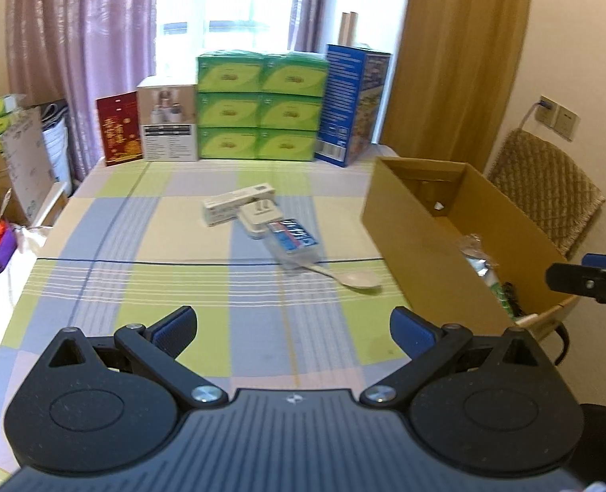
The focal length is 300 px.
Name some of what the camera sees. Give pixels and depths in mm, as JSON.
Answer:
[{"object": "tall blue box", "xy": [354, 103], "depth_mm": 573}, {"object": "woven chair", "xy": [544, 195], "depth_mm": 657}, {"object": "red card", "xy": [119, 129], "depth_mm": 521}, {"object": "white plastic spoon", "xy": [346, 277], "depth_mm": 417}, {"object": "long white carton", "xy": [236, 204], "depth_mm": 470}, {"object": "open cardboard box", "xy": [403, 231], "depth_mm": 391}]

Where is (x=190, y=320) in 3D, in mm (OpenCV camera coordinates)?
(-52, 35, 128)

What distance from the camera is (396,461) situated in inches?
1.62

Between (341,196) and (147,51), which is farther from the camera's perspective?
(147,51)

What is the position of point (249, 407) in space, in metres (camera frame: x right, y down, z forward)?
(-0.011, 0.035, 0.056)

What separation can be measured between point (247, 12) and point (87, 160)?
3.999 feet

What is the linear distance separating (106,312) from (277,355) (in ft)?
0.744

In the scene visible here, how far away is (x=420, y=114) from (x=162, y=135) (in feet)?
2.313

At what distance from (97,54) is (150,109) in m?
1.071

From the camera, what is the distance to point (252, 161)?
0.646 meters

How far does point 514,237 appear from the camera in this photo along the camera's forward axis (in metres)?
0.406

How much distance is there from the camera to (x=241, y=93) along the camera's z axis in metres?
0.534

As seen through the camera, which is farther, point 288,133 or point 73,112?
point 73,112

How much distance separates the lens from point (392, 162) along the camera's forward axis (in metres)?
0.450

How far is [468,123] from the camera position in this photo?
825 millimetres

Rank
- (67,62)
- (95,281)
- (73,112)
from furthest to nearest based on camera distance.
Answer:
(73,112) → (67,62) → (95,281)

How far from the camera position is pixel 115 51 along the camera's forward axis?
1.012 m

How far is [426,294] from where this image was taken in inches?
13.83
